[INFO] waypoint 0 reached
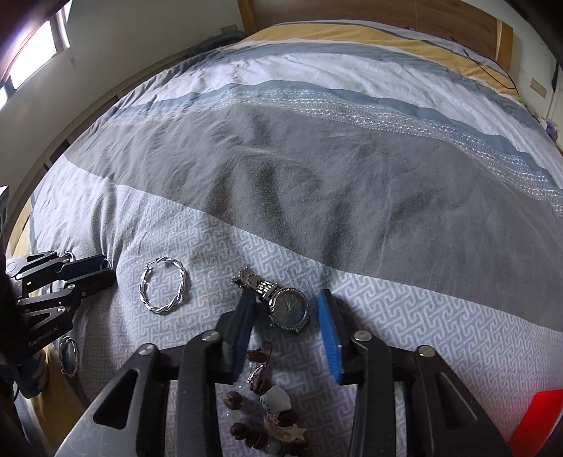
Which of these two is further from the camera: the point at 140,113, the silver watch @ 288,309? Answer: The point at 140,113.
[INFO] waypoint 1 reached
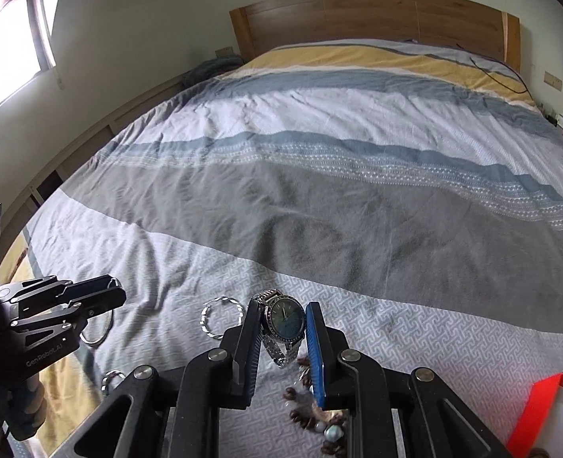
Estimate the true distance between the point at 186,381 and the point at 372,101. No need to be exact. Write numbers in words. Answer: Sixty centimetres.
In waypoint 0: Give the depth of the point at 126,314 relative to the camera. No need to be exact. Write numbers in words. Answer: Twelve centimetres.
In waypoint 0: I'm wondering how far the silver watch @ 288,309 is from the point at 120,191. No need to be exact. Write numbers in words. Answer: Twenty-three centimetres.
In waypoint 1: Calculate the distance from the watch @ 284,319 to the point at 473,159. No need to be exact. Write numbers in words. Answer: Thirty-eight centimetres.
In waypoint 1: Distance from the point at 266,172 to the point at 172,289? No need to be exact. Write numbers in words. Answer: Twenty centimetres.
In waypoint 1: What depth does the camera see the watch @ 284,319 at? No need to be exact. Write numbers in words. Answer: Eleven centimetres.
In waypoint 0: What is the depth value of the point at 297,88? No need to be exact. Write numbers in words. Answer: Twenty-six centimetres.
